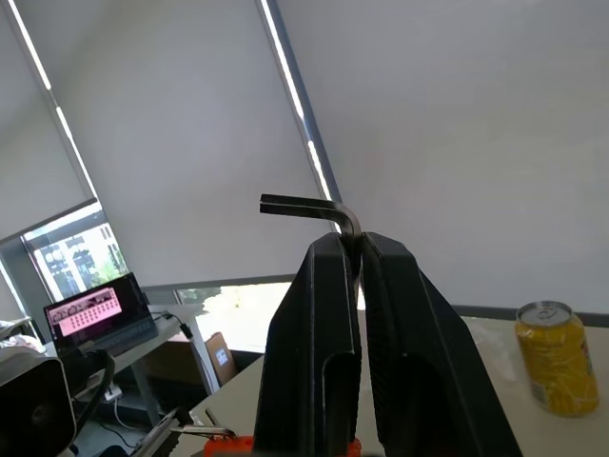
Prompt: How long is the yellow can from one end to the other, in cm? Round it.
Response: around 11 cm

